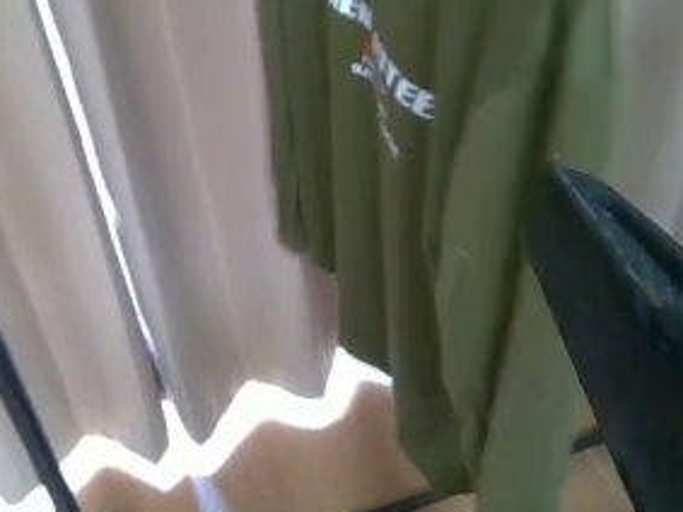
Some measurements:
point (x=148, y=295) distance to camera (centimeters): 88.7
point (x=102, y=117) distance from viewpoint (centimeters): 71.6
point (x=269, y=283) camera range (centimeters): 95.3
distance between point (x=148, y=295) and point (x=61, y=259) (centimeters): 12.0
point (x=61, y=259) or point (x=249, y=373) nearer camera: point (x=61, y=259)
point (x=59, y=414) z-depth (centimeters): 96.5
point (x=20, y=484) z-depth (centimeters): 102.8
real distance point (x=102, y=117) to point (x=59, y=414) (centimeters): 43.8
